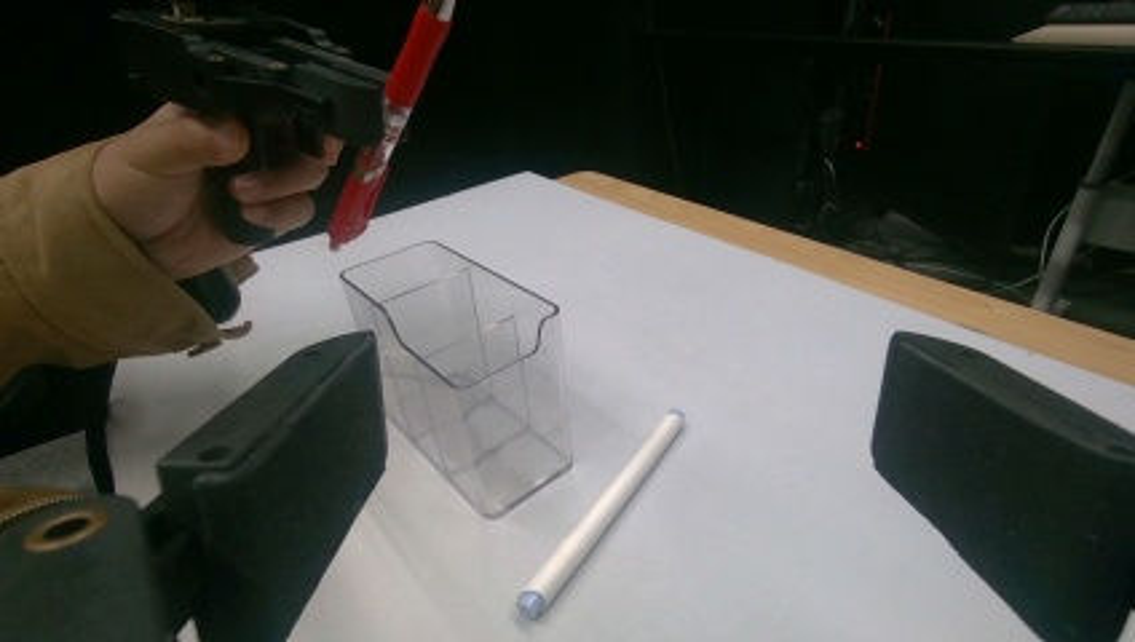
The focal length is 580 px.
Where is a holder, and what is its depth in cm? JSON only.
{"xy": [461, 367], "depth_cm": 30.5}
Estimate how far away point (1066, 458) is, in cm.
6.0
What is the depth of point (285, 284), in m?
0.558
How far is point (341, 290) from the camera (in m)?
0.539
